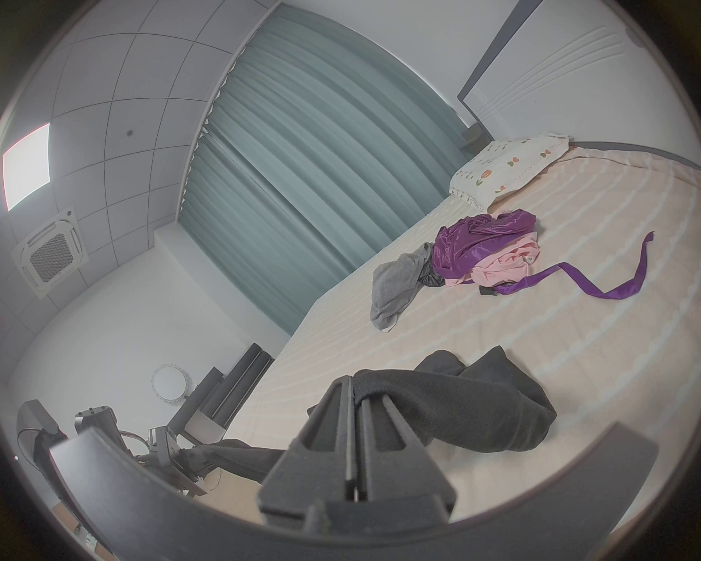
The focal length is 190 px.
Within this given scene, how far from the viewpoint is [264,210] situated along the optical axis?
6.161 feet

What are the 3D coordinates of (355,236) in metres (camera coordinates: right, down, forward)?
(0.047, -0.421, 1.763)

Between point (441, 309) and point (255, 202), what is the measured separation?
2125 millimetres

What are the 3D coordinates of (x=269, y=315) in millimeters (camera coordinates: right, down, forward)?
(-1269, 548, 2837)

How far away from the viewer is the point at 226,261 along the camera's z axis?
249.2 centimetres

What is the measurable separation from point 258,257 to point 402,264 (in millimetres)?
2162

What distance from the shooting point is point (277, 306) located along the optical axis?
266.3cm

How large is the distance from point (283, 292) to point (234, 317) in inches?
35.33

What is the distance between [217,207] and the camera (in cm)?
204.1

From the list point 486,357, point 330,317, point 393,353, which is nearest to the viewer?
point 486,357

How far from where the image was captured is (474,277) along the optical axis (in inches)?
15.22

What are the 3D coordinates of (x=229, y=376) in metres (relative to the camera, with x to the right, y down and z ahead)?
(-1.561, 1.235, 2.031)

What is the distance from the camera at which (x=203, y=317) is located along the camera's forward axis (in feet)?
7.875

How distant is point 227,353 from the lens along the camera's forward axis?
240.8 cm

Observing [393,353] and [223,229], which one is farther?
[223,229]

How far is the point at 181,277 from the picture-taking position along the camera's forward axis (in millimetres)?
2296

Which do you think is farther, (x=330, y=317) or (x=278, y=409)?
(x=330, y=317)

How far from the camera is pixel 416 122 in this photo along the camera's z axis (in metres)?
1.141

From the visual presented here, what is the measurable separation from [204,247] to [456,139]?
135.52 inches

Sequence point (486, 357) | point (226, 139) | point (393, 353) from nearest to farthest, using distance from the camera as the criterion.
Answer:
1. point (486, 357)
2. point (393, 353)
3. point (226, 139)

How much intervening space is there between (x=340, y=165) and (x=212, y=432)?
10.769 feet

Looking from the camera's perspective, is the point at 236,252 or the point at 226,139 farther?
the point at 236,252

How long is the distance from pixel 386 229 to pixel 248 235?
5.425 ft
